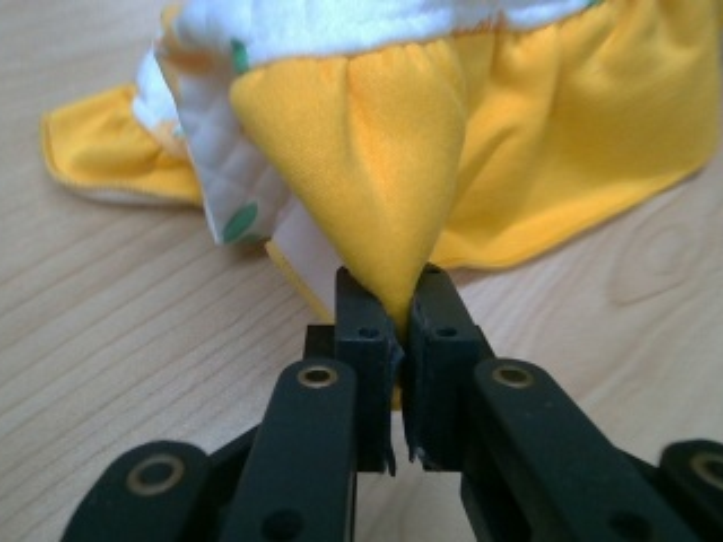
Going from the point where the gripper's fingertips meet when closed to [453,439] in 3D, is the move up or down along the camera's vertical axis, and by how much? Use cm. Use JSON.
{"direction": "down", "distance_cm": 2.0}

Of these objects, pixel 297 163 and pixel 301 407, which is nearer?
pixel 301 407

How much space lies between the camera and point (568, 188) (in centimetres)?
17.2

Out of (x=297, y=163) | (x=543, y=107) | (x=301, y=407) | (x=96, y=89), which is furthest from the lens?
(x=96, y=89)

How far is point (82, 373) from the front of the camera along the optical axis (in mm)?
133

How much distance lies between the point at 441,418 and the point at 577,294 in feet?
0.33

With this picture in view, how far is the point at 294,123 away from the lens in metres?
0.09

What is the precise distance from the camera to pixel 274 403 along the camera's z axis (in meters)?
0.07

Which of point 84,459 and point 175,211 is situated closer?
point 84,459

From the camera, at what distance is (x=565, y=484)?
2.07 inches

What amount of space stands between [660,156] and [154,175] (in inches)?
7.01

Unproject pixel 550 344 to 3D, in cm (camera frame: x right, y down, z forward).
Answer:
(5.6, 2.2, 14.9)

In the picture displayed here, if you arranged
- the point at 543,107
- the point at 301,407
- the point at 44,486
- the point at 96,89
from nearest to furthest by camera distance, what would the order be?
1. the point at 301,407
2. the point at 44,486
3. the point at 543,107
4. the point at 96,89

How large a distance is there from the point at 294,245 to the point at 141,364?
55 millimetres

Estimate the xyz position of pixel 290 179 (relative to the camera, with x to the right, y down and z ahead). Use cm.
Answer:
(-1.4, -1.7, 9.3)

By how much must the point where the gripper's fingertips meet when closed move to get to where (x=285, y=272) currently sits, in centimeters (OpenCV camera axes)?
(-2.5, -0.7, 2.2)

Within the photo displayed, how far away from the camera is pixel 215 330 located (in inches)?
5.62

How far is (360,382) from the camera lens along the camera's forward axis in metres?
0.08

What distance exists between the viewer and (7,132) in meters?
0.18

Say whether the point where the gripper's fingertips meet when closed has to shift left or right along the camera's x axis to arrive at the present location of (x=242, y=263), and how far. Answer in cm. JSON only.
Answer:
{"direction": "left", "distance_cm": 4.2}

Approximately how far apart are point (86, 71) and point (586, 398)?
0.730 feet

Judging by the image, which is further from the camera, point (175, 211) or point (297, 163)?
point (175, 211)

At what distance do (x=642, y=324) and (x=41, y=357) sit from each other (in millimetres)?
180

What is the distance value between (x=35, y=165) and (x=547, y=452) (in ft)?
0.62

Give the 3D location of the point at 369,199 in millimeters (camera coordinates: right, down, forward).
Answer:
(1, -13, 92)

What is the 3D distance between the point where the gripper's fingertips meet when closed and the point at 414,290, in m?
0.02

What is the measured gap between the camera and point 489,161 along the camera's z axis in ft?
0.49
